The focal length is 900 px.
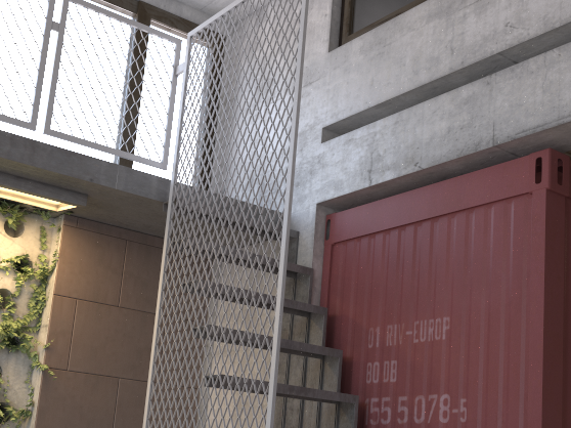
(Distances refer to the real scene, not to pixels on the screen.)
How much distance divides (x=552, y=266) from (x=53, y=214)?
11.6ft

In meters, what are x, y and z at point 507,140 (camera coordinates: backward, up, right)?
(-4.87, 0.40, 1.21)

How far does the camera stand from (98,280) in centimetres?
643

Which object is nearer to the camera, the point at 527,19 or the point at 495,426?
the point at 495,426

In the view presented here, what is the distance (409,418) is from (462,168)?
59.2 inches

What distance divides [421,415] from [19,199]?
2.99m

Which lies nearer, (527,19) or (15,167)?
(527,19)

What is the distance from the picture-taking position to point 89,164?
5669 millimetres

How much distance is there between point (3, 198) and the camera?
5996 millimetres

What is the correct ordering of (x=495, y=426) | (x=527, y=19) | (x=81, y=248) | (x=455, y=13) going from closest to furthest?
(x=495, y=426) < (x=527, y=19) < (x=455, y=13) < (x=81, y=248)

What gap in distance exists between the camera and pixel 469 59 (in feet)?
17.3

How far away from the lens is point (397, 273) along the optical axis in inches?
218

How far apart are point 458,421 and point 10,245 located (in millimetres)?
3335

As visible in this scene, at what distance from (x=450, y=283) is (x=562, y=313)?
742mm

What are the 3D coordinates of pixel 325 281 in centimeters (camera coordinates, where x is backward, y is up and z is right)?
(-607, -46, 28)

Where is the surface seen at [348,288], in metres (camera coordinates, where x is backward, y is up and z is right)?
(-5.88, -0.49, 0.42)

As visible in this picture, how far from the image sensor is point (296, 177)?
256 inches

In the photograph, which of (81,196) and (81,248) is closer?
(81,196)

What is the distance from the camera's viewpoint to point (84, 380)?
622 cm

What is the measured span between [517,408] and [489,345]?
39 centimetres

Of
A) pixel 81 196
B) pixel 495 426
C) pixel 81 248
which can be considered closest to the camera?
pixel 495 426

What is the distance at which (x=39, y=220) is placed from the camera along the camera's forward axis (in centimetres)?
645

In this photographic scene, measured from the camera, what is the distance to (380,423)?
5318 millimetres
